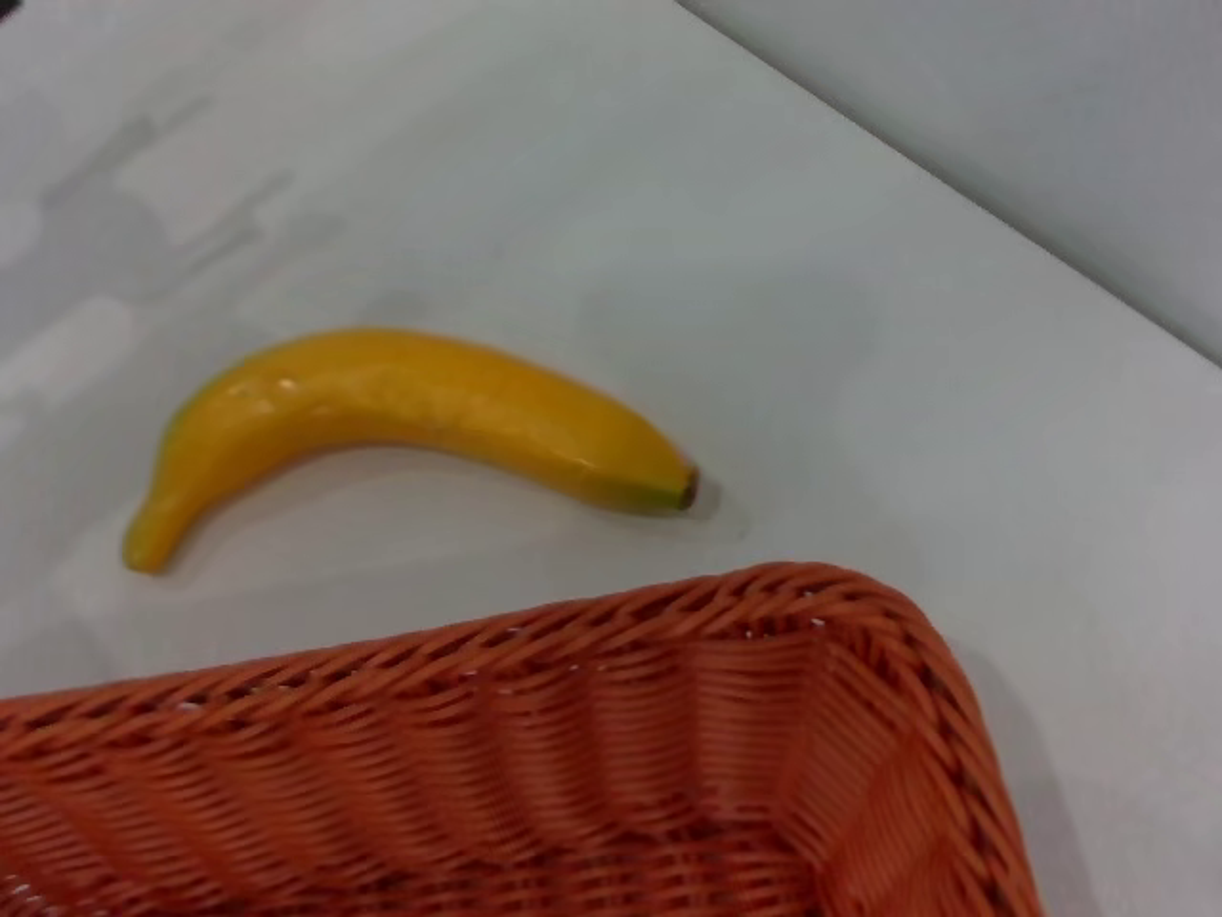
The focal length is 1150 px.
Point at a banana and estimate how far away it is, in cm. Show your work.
Location: (382, 411)
Edge pixels: (158, 462), (628, 407)
Size in the image = sqrt((628 - 158)^2 + (462 - 407)^2) = 473 px
Physical size: about 15.8 cm
Depth = focal length * physical size / size in the image = 1150 * 15.8 / 473 = 38.4 cm
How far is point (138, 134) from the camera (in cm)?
50.8
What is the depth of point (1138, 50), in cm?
32.3
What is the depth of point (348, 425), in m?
0.390
